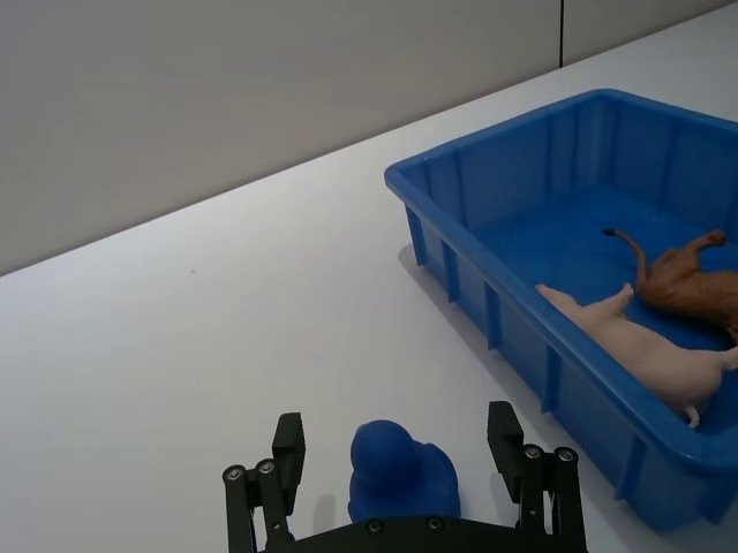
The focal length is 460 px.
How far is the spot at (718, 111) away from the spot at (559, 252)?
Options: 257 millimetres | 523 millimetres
257 millimetres
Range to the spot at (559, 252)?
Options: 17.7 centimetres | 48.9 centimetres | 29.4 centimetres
29.4 centimetres
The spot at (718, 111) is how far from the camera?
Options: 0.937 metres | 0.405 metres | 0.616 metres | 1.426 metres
0.405 metres
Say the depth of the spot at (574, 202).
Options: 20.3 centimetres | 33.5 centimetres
33.5 centimetres
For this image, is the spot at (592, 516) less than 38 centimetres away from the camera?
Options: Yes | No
Yes
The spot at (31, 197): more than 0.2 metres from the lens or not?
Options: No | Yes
Yes
